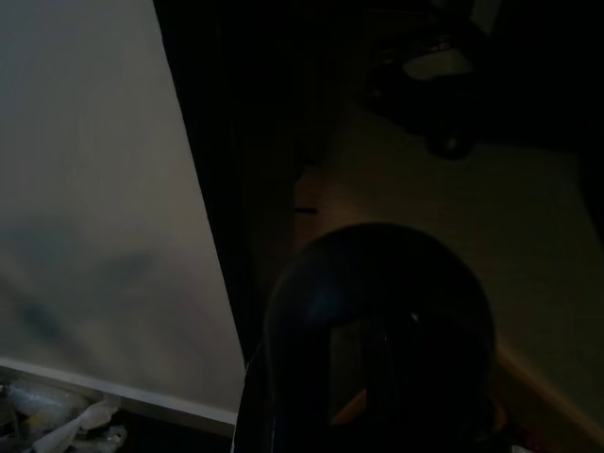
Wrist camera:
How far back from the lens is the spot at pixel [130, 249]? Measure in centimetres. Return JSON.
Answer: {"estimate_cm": 31.6}
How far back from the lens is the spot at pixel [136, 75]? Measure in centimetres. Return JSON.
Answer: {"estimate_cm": 20.2}
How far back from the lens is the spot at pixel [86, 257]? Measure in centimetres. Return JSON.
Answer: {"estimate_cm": 34.2}
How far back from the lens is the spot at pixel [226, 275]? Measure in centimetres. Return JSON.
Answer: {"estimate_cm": 30.3}
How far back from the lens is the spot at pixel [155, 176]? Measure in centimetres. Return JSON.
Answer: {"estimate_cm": 24.9}
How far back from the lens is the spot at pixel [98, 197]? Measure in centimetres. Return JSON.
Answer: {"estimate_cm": 28.0}
